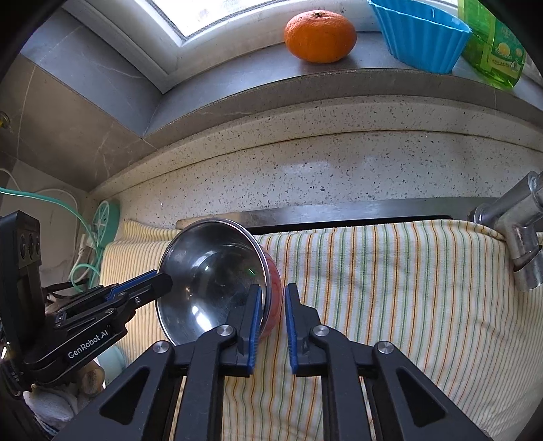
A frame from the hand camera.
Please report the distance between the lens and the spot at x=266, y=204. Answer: 24.0 centimeters
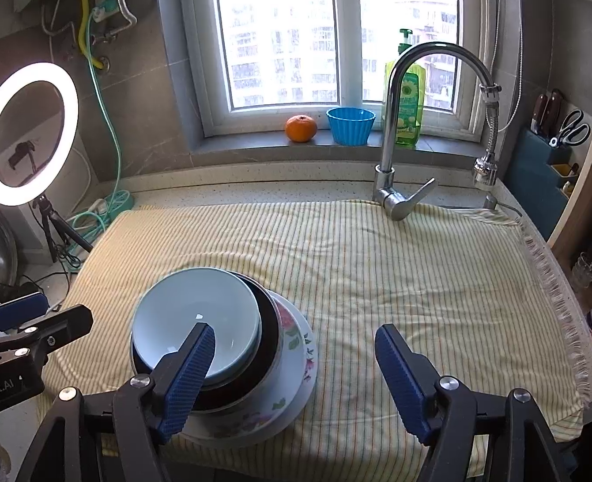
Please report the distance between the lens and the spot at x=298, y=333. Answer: 26.4 centimeters
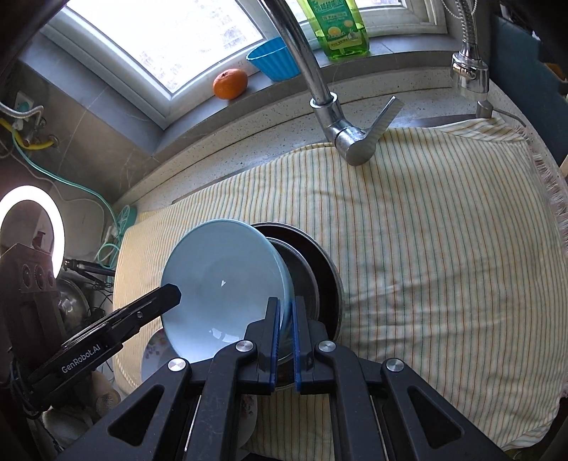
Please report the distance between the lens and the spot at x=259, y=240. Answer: 13.7 centimeters
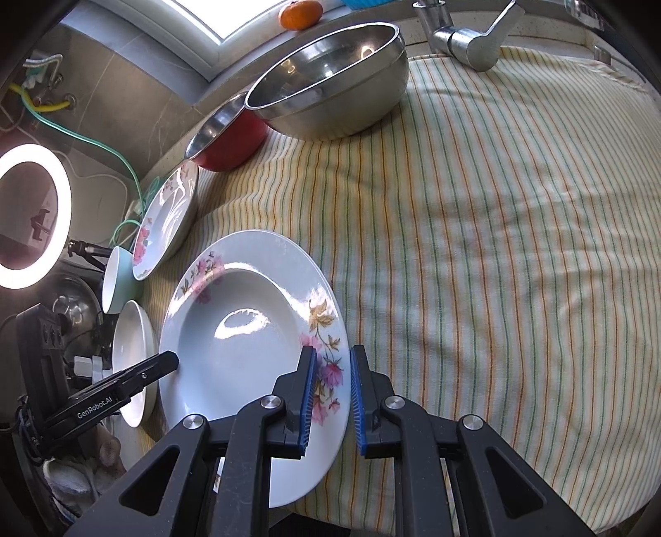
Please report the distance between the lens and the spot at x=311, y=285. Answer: 13.7 centimeters
